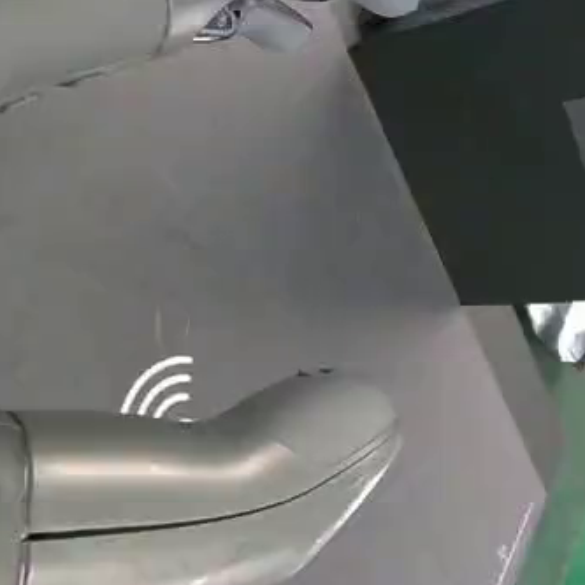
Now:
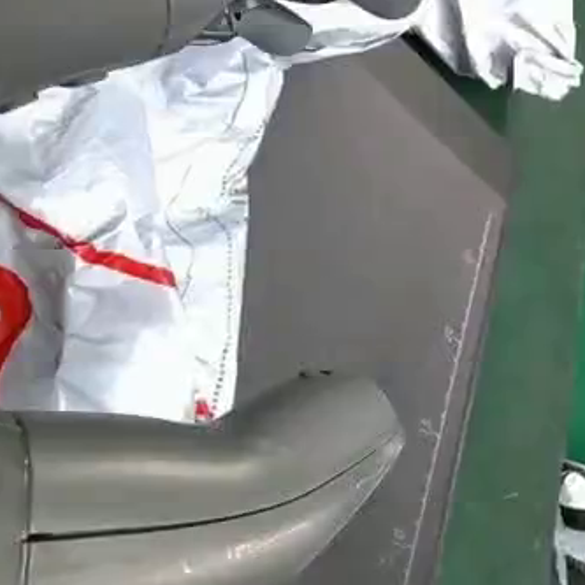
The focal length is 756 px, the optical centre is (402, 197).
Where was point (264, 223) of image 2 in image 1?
hidden
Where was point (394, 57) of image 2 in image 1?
[500, 314]
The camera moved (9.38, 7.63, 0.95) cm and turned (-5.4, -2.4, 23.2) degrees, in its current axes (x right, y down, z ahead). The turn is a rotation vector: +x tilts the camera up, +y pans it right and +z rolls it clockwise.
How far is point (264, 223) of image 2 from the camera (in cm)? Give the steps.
Match in image 1: hidden, so can't triangulate
Estimated depth: about 31.4 cm
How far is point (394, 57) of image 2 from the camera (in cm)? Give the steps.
Match in image 1: (500, 314)
Lens distortion: small
Corrected for the turn = (500, 314) rotated by (5.4, 2.4, -23.2) degrees = (555, 190)
Shift in x = 555 - 394 = 161 px
Pixels from centre = 555 - 402 = 153 px
Depth = (focal length * move right - pixels from centre * move ahead) / shift = (756 * 9.38 - 153 * 0.95) / 161 = (7091.28 - 145.35) / 161 = 6945.93 / 161 = 43.1 cm
